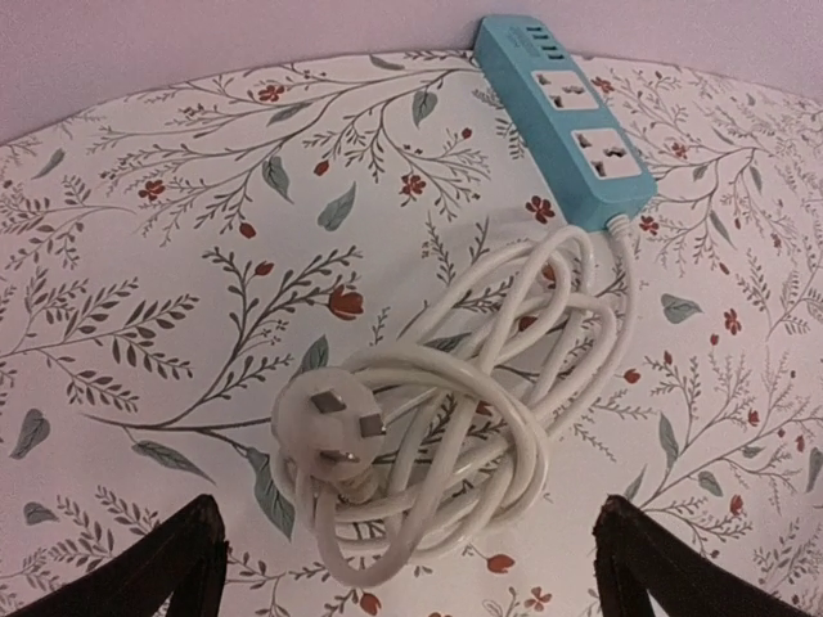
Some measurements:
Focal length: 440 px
- L/R offset to the power strip seen at (587,160): 9 centimetres to the right
- depth to the power strip seen at (587,160): 21 centimetres
